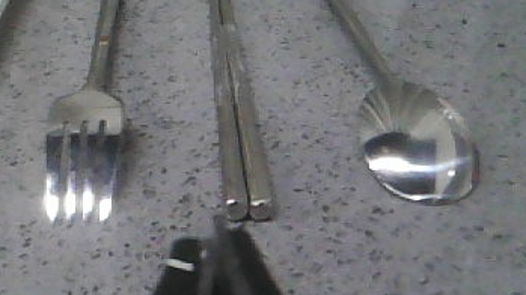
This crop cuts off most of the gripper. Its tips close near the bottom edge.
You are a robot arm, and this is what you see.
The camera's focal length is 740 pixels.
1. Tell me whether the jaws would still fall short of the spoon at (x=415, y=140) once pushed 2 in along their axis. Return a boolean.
true
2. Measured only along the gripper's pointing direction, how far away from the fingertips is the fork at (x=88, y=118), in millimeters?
117 mm or so.
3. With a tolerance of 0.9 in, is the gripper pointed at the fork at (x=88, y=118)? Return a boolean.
false
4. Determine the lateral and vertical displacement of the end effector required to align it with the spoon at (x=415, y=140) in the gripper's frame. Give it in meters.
Go 0.066 m to the right and 0.030 m down.
